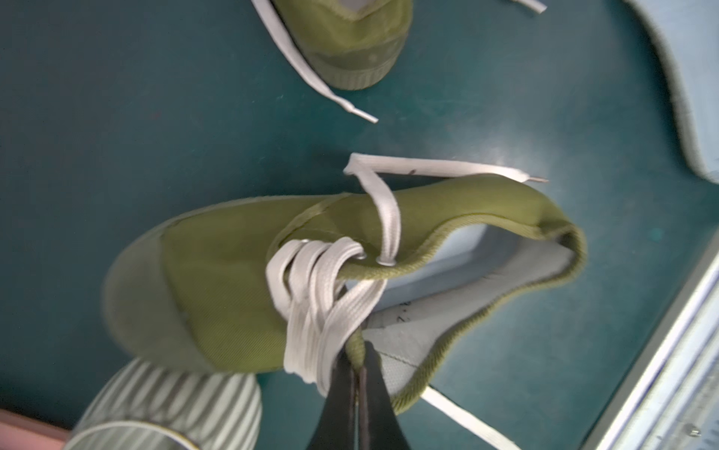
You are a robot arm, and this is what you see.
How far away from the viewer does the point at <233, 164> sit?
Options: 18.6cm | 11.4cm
18.6cm
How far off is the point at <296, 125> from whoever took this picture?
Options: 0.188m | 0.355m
0.188m
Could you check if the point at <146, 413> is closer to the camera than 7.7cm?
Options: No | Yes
No
